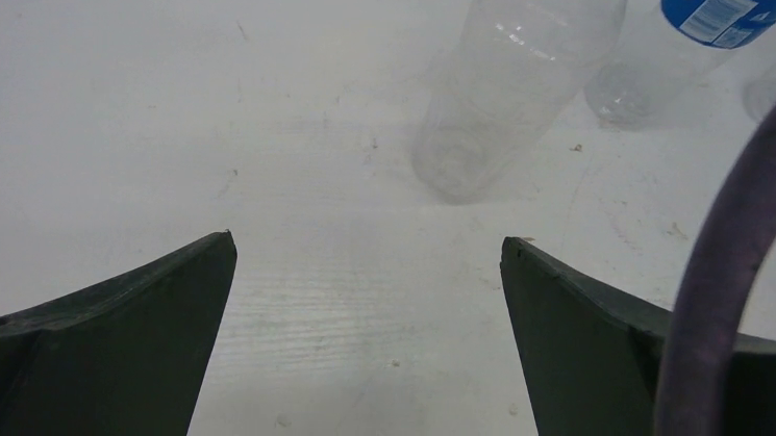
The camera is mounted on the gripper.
From the camera's view, to sweep the plain bottle at 545,17 away from the gripper, do you sweep to the left?
Answer:
no
Bucketing x into two bins where bin 0 is the right half, which does the plain bottle at 545,17 fall in, column 0 or column 1?
Answer:
column 0
